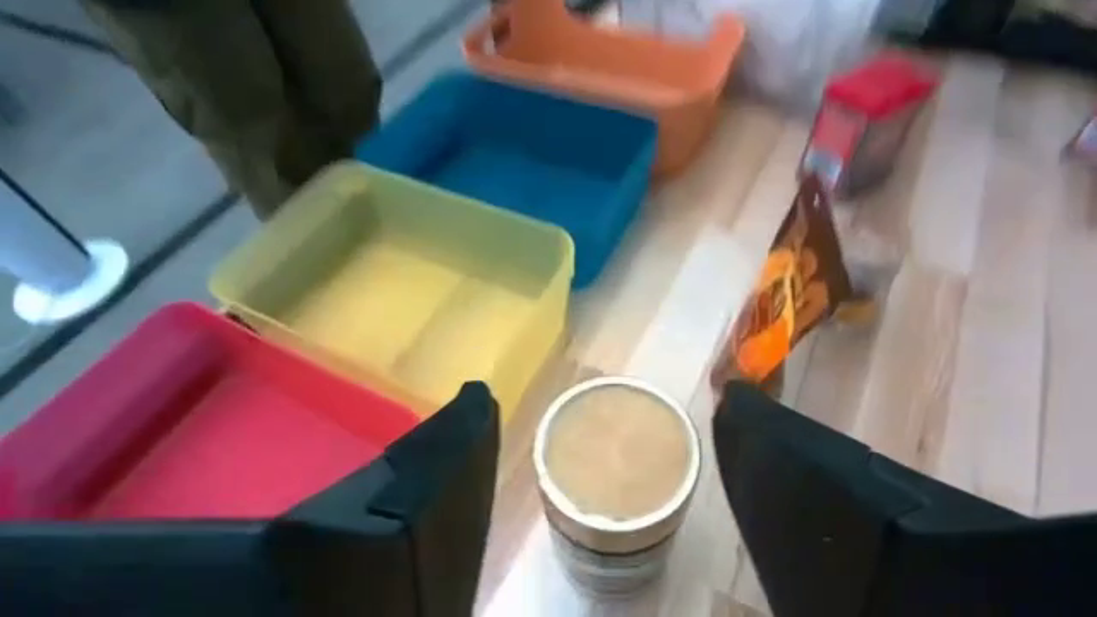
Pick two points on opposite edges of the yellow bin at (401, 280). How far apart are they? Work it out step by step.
Physical size ≈ 21.0 cm
Edges: (249, 240), (555, 341)
Size in the image = sqrt((555 - 249)^2 + (341 - 240)^2) = 322 px
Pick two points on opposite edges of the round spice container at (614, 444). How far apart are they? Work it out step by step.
Physical size ≈ 5.7 cm
Edges: (543, 503), (699, 464)
Size in the image = sqrt((699 - 543)^2 + (503 - 464)^2) = 161 px
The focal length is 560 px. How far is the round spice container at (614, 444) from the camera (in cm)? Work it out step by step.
Depth = focal length * physical size / size in the image = 560 * 5.7 / 161 = 19.8 cm
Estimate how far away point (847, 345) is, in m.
0.355
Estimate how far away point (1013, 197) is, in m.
0.427
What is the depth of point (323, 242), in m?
0.394
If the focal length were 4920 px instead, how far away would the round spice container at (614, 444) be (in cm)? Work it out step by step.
Depth = focal length * physical size / size in the image = 4920 * 5.7 / 161 = 174.2 cm
